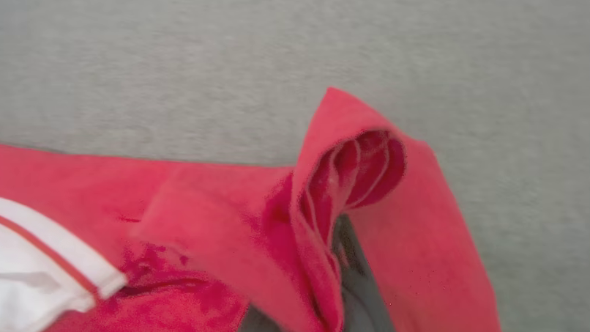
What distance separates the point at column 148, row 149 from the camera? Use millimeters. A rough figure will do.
roughly 214 mm
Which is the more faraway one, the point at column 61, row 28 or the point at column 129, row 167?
the point at column 61, row 28
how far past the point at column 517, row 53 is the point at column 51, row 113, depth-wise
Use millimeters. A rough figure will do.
roughly 38 mm
